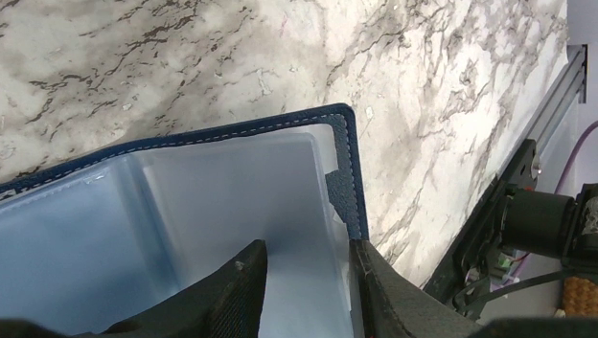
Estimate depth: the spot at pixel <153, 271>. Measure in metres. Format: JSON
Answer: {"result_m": 0.151}
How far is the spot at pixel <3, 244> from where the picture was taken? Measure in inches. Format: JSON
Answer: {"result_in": 4.7}
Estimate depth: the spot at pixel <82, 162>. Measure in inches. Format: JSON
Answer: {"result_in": 5.3}
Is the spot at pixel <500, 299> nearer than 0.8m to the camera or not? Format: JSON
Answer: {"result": true}
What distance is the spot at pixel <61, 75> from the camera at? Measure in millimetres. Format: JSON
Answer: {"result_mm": 130}
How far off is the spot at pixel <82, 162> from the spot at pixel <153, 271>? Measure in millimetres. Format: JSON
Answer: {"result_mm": 45}
